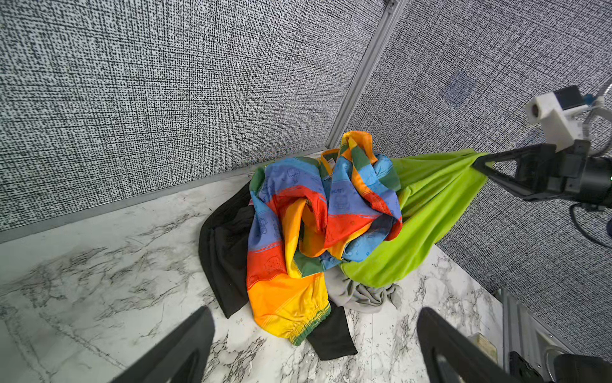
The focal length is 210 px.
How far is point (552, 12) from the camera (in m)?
0.451
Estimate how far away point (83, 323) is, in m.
0.262
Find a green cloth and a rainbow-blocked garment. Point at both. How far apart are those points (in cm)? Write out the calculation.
Green cloth: at (440, 182), depth ~ 32.1 cm
Rainbow-blocked garment: at (328, 212), depth ~ 31.4 cm
Difference across the image ~ 17.4 cm
Depth difference = 32.1 - 31.4 = 0.7 cm
Total distance = sqrt(difference across the image**2 + depth difference**2) = sqrt(17.4**2 + 0.7**2) = 17.4 cm
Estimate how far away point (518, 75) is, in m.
0.507
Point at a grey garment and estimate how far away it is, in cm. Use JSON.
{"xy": [362, 298], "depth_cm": 43.3}
